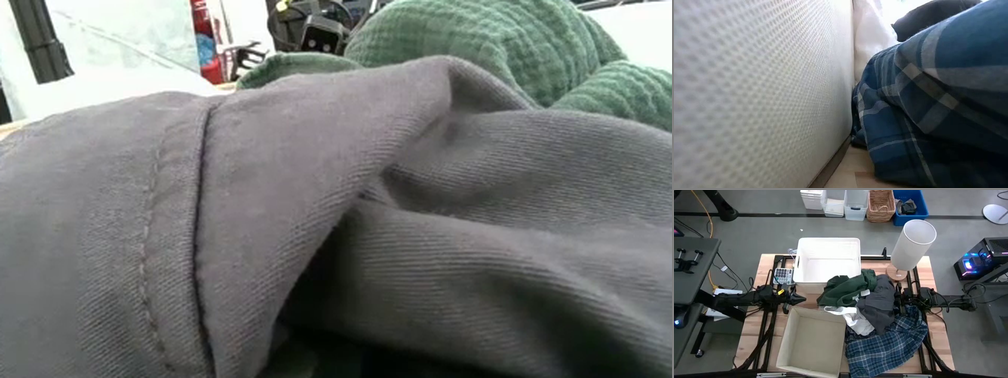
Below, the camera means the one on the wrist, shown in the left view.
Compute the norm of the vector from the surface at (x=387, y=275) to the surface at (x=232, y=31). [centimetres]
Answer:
Close to 274.0 cm.
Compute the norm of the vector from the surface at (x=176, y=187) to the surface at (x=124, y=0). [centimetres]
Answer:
Close to 244.6 cm.
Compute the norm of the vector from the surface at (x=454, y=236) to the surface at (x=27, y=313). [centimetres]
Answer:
Close to 6.5 cm.
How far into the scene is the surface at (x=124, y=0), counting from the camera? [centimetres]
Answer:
Roughly 216.9 cm from the viewpoint.
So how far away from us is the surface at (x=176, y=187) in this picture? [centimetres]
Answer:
Looks like 7.5 cm.
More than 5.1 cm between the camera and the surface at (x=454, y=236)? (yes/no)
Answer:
yes
